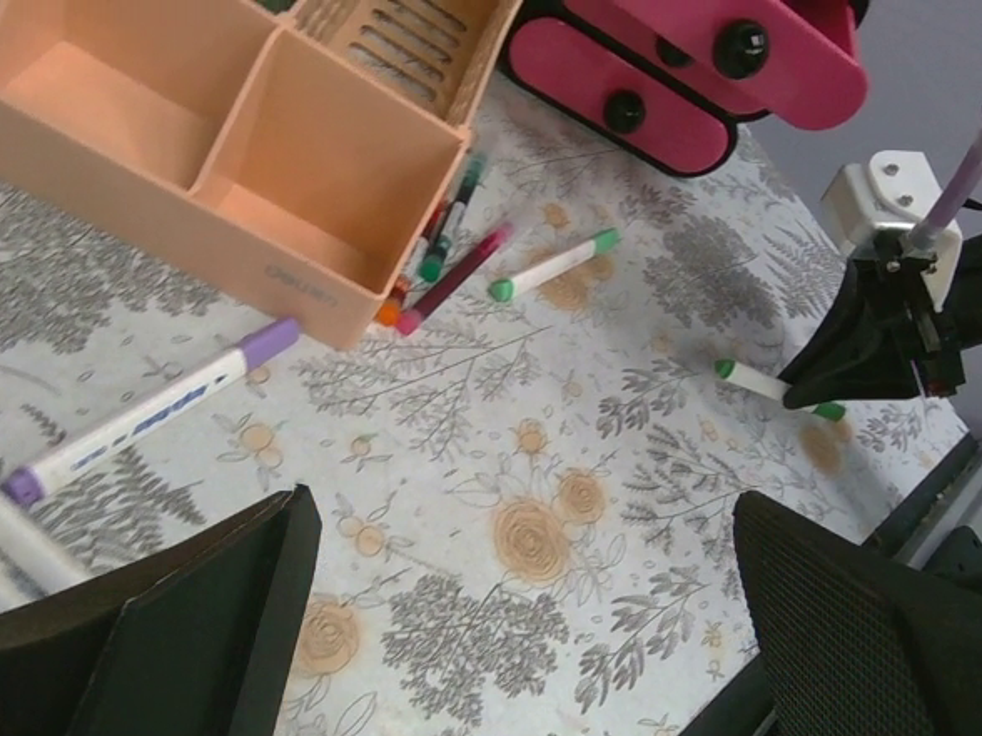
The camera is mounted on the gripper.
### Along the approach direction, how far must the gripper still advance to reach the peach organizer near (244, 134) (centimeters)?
20.2 centimeters

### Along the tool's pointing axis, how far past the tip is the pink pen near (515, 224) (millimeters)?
277 millimeters

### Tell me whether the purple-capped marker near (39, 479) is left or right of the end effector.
left

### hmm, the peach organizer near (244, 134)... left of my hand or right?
left

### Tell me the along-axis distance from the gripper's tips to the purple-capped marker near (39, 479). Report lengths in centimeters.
4.7 centimeters

